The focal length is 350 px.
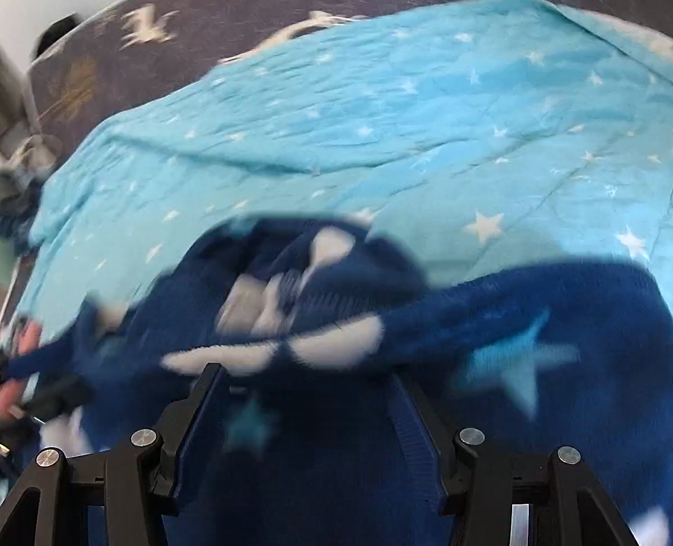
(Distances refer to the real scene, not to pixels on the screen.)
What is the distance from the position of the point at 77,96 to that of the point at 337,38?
89.3 centimetres

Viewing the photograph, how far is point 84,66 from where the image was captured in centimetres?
73.0

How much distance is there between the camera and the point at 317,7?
0.49 metres

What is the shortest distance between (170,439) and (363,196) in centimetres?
25.4

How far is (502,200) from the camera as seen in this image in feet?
0.75

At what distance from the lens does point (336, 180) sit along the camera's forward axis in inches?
15.34

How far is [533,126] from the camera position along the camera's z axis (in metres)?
0.35

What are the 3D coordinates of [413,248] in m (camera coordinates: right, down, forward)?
(0.050, -0.016, 0.219)

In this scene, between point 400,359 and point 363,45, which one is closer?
point 400,359

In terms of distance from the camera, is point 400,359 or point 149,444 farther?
point 400,359

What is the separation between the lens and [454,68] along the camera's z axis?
384 millimetres

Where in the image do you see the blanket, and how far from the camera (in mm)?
(474, 122), 374 mm

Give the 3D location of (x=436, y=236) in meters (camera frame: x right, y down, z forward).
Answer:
(0.065, -0.024, 0.221)

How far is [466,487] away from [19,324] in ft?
2.58

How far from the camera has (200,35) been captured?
0.61 meters

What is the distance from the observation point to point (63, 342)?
0.582 feet

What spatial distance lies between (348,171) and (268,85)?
21.5cm

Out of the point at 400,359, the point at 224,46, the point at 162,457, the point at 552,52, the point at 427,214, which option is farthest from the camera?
the point at 224,46
